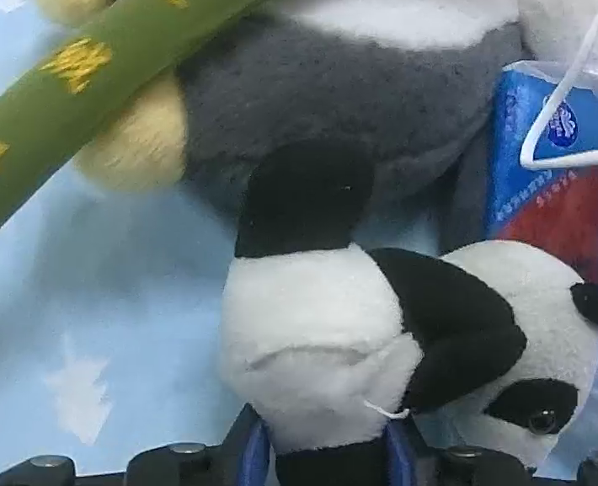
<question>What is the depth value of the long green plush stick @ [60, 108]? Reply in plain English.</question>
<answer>The depth is 15.6 centimeters.</answer>
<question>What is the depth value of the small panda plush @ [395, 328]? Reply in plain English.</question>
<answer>The depth is 13.6 centimeters.</answer>
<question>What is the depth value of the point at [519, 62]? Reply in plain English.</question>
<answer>The depth is 23.7 centimeters.</answer>
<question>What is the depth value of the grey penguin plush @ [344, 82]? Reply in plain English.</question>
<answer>The depth is 19.2 centimeters.</answer>
